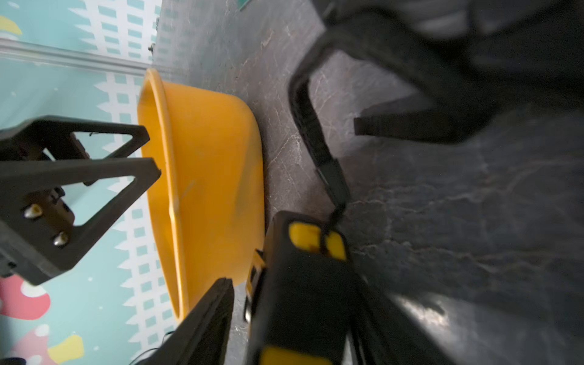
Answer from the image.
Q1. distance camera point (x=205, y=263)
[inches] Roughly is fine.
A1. 5 inches

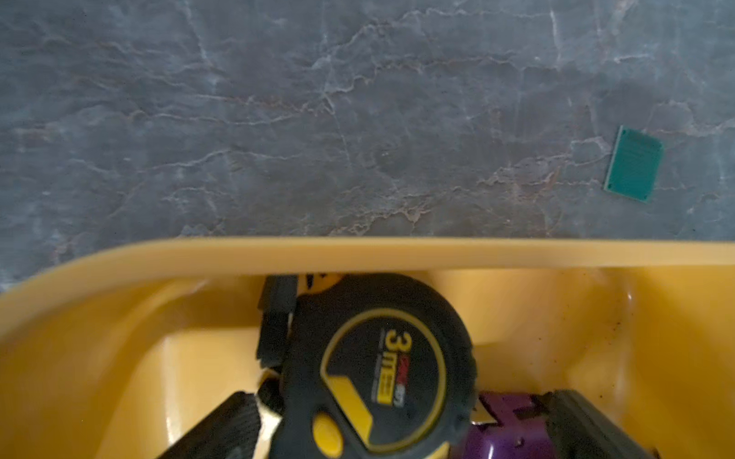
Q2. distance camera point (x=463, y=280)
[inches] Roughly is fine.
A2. 5 inches

